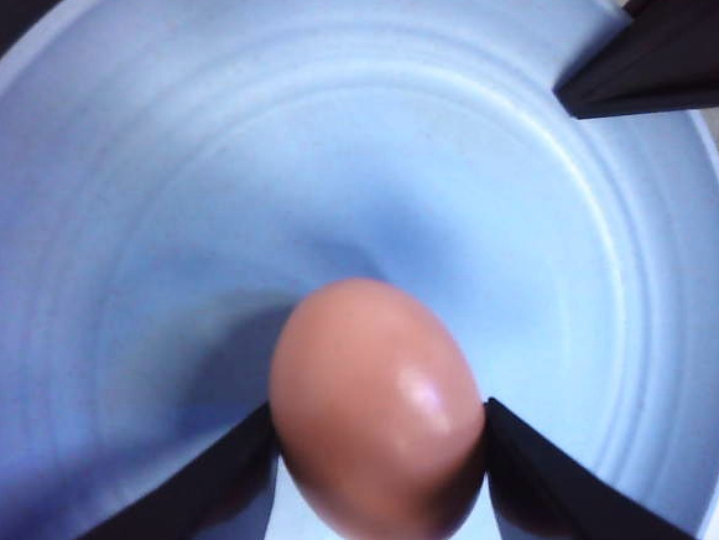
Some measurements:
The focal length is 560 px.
1. How far from the point at (317, 39) is the point at (185, 487)?
[A] 2.0 centimeters
[B] 5.6 centimeters
[C] 9.2 centimeters
[D] 3.4 centimeters
[C]
2. Measure the straight-line distance from the point at (220, 155) to the point at (587, 332).
[A] 7.5 centimeters
[B] 11.4 centimeters
[B]
3. Camera-wise, the point at (404, 214) or the point at (317, 39), which is closer?
[A] the point at (317, 39)
[B] the point at (404, 214)
[A]
4. Which is nearest the camera out of the point at (587, 332) and the point at (133, 328)?
[A] the point at (133, 328)
[B] the point at (587, 332)
[A]
5. Q: distance between the point at (404, 214) and the point at (311, 520)?
[A] 8.2 centimeters
[B] 5.4 centimeters
[C] 12.4 centimeters
[D] 18.7 centimeters
[A]
6. The point at (220, 155) nearer to the lens than the point at (185, 487)?
[A] Yes
[B] No
[B]
